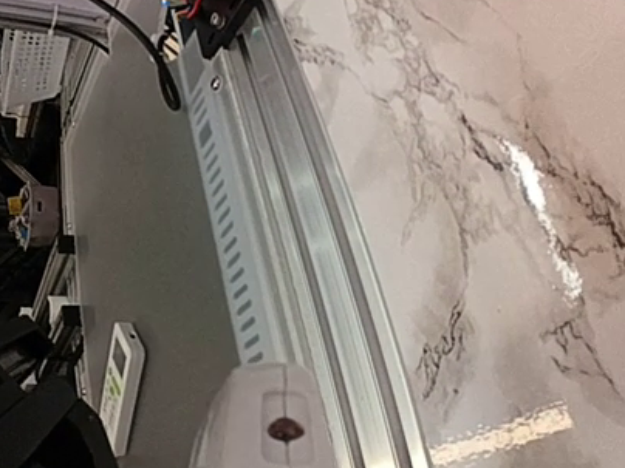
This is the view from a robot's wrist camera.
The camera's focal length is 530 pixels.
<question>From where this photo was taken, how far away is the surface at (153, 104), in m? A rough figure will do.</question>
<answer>About 0.47 metres.</answer>
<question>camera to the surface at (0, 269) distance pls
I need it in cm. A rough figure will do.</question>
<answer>About 273 centimetres.</answer>
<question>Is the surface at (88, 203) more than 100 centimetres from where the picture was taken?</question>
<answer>no</answer>
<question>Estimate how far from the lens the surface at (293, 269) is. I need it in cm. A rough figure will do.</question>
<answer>Somewhere near 29 centimetres.</answer>
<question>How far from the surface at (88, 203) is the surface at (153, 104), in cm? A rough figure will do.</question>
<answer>My estimate is 23 centimetres.</answer>
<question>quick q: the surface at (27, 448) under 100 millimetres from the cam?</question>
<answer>yes</answer>
